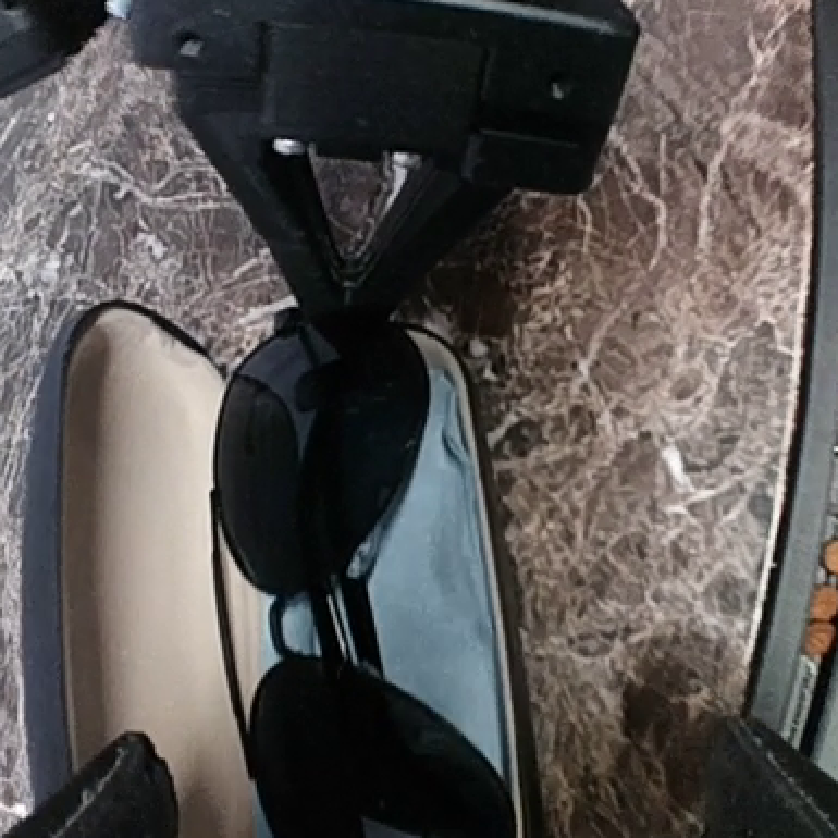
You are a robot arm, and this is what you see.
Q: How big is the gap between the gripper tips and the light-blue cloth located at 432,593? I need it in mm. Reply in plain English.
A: The light-blue cloth located at 432,593 sits 64 mm from the gripper's fingertips.
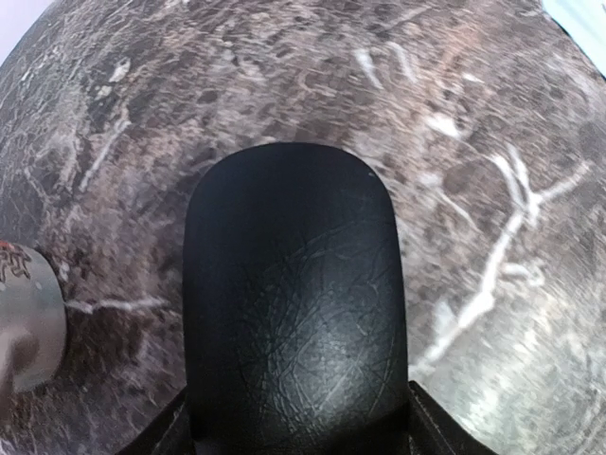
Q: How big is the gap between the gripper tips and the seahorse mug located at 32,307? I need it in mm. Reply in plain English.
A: The seahorse mug located at 32,307 sits 117 mm from the gripper's fingertips.
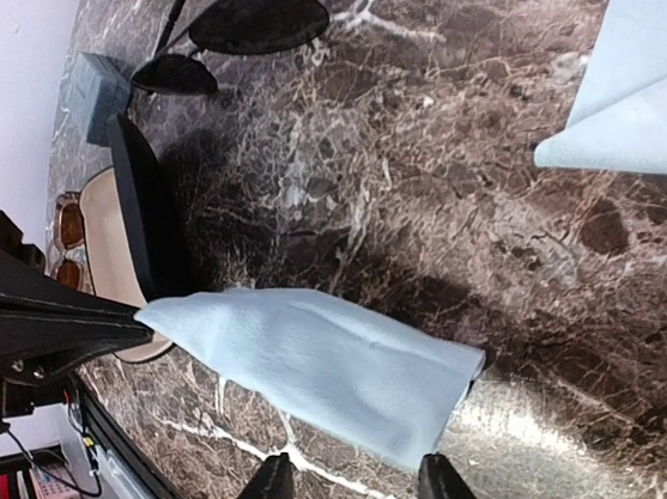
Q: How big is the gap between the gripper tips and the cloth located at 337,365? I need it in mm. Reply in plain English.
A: The cloth located at 337,365 sits 38 mm from the gripper's fingertips.
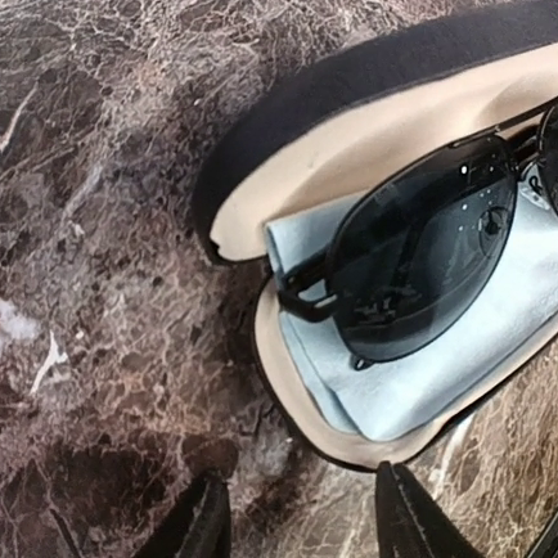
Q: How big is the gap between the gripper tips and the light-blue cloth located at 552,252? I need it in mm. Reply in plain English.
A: The light-blue cloth located at 552,252 sits 106 mm from the gripper's fingertips.
